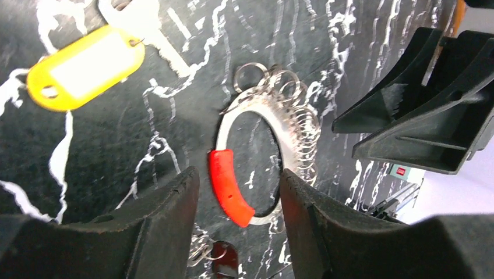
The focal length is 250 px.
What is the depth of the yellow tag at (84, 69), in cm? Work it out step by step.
Actual size ≈ 4.9 cm
Edges: (33, 99), (138, 39)
Size in the image = √((138 − 33)² + (99 − 39)²) = 121 px
Depth = focal length × actual size ÷ size in the image = 250 × 4.9 ÷ 121 = 10.1 cm
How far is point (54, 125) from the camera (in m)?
0.108
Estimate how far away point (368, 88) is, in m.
0.303
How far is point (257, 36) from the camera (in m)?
0.168
